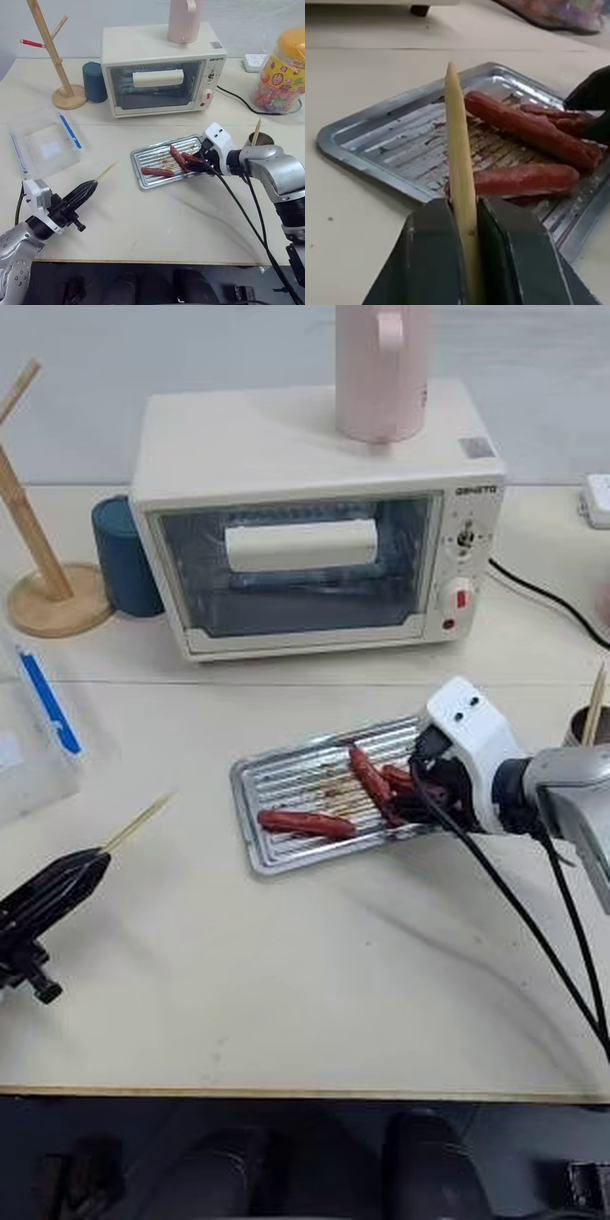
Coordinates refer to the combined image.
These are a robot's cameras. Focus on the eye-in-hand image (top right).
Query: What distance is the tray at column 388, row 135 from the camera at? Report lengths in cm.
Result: 29.8 centimeters
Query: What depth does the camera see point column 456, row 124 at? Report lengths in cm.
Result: 13.0 centimeters
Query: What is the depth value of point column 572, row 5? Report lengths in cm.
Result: 69.4 centimeters
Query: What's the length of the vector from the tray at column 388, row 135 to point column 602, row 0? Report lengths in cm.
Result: 51.1 centimeters
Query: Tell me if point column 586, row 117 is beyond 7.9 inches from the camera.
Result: yes
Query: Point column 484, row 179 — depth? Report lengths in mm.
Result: 250 millimeters
